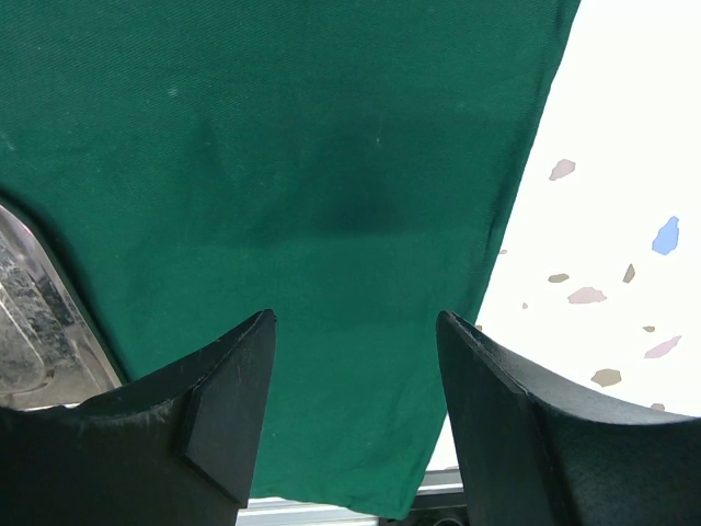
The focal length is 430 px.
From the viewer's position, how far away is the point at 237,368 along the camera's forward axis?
10.3 centimetres

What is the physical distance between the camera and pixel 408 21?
0.451 ft

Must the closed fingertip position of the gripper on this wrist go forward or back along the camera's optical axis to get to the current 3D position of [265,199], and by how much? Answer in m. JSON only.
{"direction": "forward", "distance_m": 0.021}

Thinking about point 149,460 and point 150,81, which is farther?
point 150,81

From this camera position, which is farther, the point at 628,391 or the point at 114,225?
the point at 628,391

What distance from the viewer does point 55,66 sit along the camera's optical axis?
5.40 inches

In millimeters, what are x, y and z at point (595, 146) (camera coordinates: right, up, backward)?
(94, 49, -171)

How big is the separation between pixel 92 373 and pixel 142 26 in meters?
0.17

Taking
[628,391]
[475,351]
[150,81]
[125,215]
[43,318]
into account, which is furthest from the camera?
[628,391]

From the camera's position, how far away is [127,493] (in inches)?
2.36

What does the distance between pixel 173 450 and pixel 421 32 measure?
137 millimetres

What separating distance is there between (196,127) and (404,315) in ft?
0.41

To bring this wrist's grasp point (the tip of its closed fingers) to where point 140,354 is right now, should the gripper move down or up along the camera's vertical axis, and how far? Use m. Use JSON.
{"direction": "down", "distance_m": 0.024}

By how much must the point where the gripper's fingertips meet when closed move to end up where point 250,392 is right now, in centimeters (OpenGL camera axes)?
(-2.8, -1.5, 3.5)

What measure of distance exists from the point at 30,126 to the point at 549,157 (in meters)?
0.19

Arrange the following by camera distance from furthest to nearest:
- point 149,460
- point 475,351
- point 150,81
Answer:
point 150,81
point 475,351
point 149,460

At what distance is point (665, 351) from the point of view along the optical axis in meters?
0.25

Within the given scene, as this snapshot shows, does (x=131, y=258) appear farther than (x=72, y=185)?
Yes

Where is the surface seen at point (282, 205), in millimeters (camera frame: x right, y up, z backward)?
(-31, 26, -172)

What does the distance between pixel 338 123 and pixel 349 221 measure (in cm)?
4.1

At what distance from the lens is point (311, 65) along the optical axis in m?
0.14

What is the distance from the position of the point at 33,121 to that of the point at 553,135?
0.19 metres

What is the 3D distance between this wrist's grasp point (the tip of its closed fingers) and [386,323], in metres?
0.07

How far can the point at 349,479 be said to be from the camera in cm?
29.6

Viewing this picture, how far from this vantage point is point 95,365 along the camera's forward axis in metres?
0.22

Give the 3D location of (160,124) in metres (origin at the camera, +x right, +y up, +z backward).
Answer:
(-0.070, 0.051, -0.150)

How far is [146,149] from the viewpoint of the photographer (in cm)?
15.5
